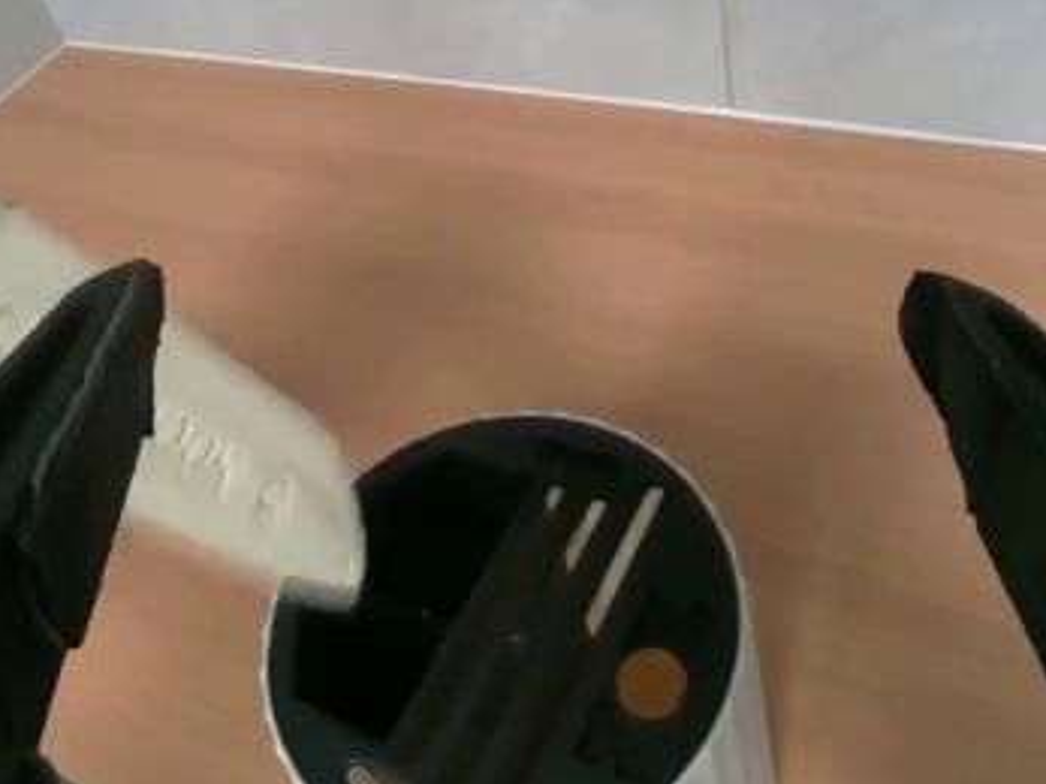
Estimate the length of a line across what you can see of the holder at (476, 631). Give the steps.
Actual size ≈ 14.2 cm
Opposite edges: (269, 631), (740, 631)
Size in the image = 740 − 269 = 471 px
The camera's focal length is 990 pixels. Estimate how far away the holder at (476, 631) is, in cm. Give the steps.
Distance from the camera = focal length × actual size ÷ size in the image = 990 × 14.2 ÷ 471 = 29.8 cm
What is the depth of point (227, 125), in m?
0.996
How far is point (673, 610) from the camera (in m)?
0.293
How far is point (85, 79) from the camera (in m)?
1.122
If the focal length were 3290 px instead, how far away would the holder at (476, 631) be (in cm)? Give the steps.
Distance from the camera = focal length × actual size ÷ size in the image = 3290 × 14.2 ÷ 471 = 99.2 cm
